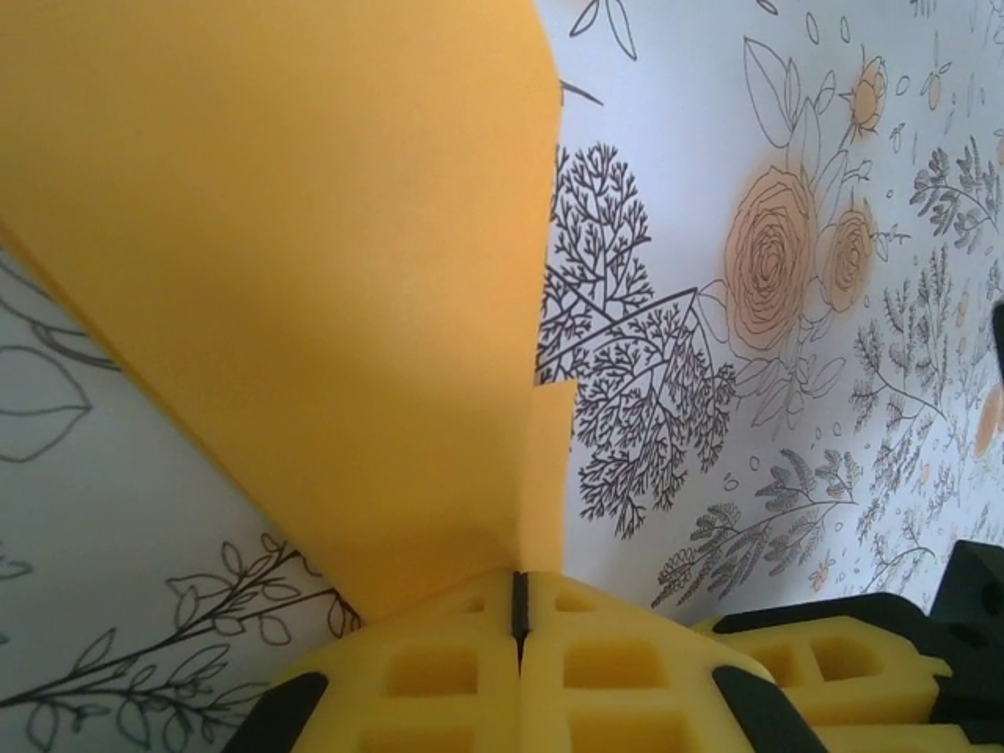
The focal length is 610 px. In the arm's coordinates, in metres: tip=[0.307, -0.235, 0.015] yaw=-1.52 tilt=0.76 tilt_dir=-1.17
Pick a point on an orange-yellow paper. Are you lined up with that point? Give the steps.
Orange-yellow paper: pixel (284, 200)
Going straight down, the gripper lands at: (506, 593)
Offset right in the image ~ -0.031 m
Offset up in the image ~ 0.058 m
Image right, in the arm's axes = (cos(yaw), sin(yaw)) = (cos(-1.52), sin(-1.52)) = (0.051, -0.999)
Image up, in the arm's axes = (-sin(yaw), cos(yaw)) = (0.999, 0.051)
Move = offset right * image right + offset up * image up = -0.031 * (0.051, -0.999) + 0.058 * (0.999, 0.051) = (0.056, 0.034) m
New position = tip + move = (0.307, -0.235) + (0.056, 0.034) = (0.363, -0.201) m
Length of the move = sqrt(0.056**2 + 0.034**2) = 0.066 m
Lined up (within 0.02 m)? 0.066 >= 0.02, so no
